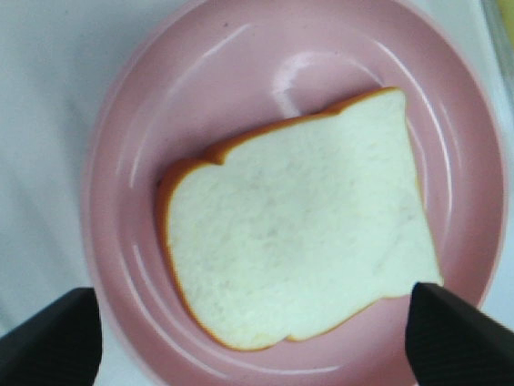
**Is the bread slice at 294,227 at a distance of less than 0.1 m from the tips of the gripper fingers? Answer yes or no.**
Yes

